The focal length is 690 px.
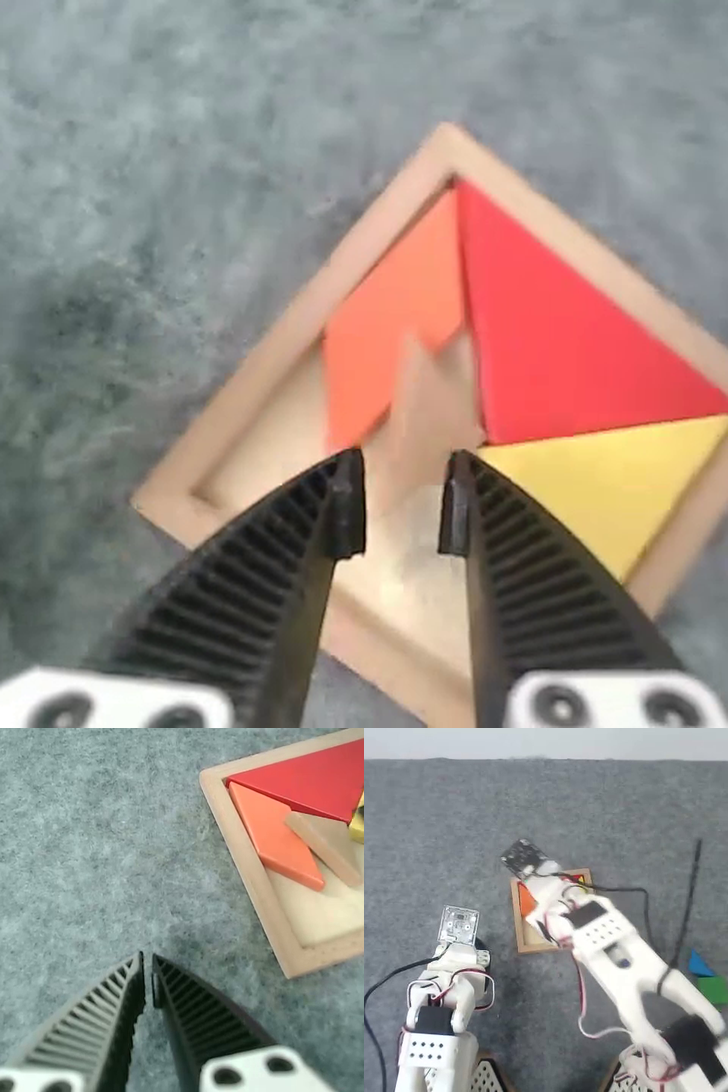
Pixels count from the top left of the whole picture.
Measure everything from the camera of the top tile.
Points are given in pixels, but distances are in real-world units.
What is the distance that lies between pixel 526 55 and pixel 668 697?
0.554 ft

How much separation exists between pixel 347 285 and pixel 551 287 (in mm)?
53

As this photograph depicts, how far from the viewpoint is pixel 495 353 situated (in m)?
0.175

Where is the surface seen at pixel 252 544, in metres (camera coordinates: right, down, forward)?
(-0.017, 0.027, 0.104)

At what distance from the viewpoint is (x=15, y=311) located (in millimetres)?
175

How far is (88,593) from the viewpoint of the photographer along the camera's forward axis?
172mm

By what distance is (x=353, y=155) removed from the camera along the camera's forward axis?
0.184 metres

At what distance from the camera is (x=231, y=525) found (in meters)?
0.107

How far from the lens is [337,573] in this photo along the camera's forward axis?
0.175m

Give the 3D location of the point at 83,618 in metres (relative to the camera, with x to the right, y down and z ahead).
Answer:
(-0.068, 0.061, 0.172)

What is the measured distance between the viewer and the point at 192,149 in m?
0.181

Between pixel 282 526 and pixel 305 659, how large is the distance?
0.063ft

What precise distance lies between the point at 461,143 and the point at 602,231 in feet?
0.154

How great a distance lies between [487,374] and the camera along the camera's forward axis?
175 mm

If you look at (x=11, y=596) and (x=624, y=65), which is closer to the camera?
(x=11, y=596)

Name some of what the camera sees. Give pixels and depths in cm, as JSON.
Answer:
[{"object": "yellow triangle", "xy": [610, 487], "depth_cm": 17.5}, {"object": "red triangle", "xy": [561, 326], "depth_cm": 17.7}]
